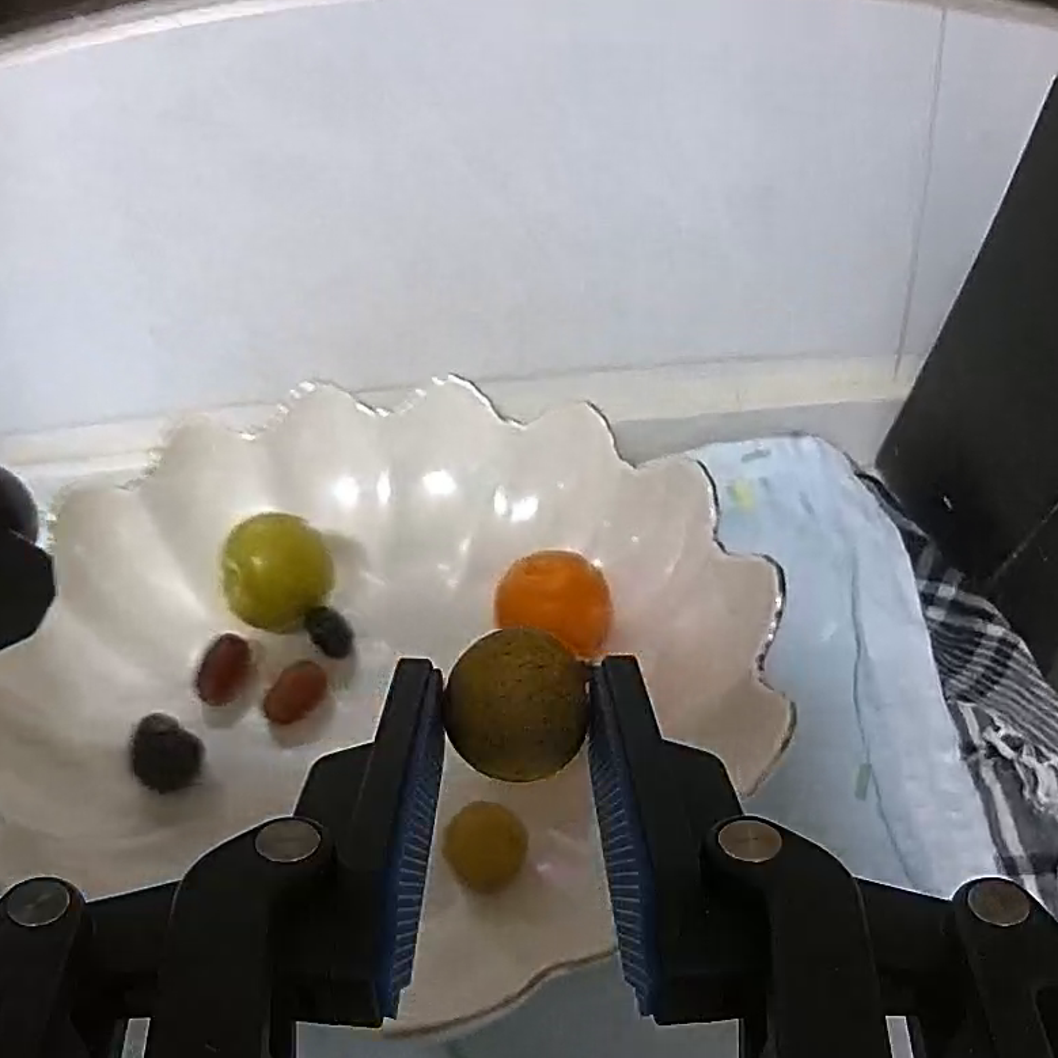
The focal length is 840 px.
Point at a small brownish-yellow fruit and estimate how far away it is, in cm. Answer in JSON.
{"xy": [514, 700], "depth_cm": 11.5}
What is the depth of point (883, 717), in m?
0.29
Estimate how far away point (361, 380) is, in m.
0.40
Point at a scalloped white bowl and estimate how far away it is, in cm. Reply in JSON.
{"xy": [423, 497], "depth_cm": 37.2}
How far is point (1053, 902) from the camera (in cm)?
21.6
